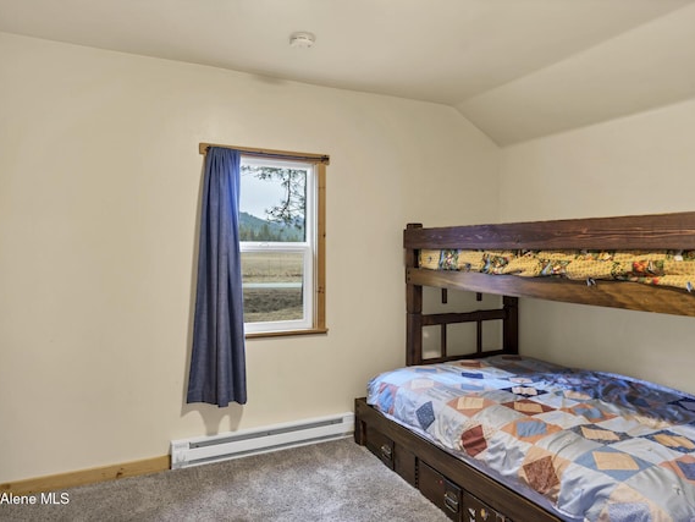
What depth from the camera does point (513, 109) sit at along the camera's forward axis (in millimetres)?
3336

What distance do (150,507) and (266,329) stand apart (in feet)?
3.82

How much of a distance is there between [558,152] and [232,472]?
2965mm

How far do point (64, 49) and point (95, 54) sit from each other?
0.15 metres

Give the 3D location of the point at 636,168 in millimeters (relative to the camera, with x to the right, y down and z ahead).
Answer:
(1732, -556, 2926)

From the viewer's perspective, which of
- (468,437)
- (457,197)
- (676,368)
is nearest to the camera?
(468,437)

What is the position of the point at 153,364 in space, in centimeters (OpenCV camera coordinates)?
(-111, 60, 273)

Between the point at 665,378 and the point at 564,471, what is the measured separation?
4.84ft

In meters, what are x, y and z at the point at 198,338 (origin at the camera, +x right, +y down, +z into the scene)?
(-0.86, 0.44, 2.76)

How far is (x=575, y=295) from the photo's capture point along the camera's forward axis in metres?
2.16

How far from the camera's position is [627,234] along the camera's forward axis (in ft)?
6.33

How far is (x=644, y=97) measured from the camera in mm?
2753

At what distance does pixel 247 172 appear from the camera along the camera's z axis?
308 centimetres

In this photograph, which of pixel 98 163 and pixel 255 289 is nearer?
pixel 98 163

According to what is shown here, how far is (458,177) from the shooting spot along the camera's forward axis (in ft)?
12.1

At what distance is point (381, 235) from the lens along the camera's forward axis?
339cm

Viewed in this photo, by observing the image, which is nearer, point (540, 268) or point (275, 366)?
point (540, 268)

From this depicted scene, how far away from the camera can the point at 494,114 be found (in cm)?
350

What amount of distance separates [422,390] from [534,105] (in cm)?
199

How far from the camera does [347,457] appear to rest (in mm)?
2905

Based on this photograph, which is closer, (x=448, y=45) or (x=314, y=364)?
(x=448, y=45)

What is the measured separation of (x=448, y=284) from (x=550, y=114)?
4.42 ft

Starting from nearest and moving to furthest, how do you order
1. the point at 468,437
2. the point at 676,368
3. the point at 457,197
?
the point at 468,437
the point at 676,368
the point at 457,197
